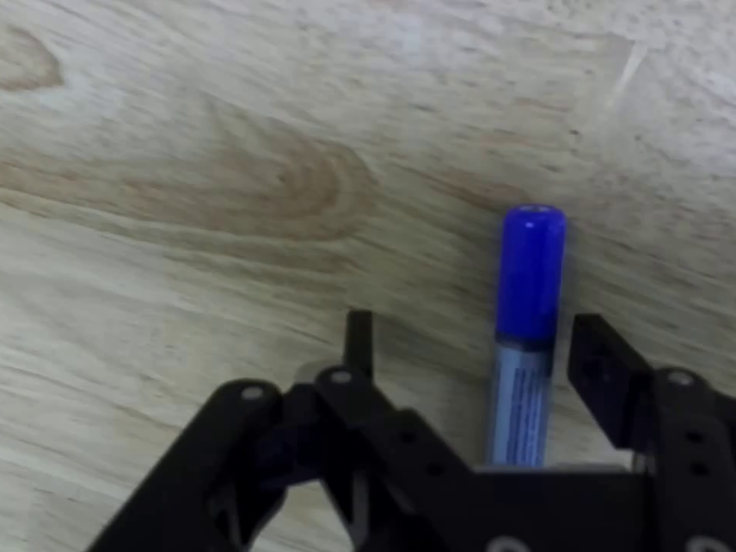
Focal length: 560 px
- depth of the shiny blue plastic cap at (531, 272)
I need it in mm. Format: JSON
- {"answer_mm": 154}
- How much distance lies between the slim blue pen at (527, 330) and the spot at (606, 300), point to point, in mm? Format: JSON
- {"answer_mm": 31}
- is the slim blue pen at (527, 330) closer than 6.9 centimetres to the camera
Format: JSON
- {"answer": false}
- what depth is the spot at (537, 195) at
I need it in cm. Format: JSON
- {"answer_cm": 16.2}
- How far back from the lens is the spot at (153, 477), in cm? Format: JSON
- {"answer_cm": 9.2}
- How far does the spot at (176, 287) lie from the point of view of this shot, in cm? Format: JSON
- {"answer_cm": 17.7}
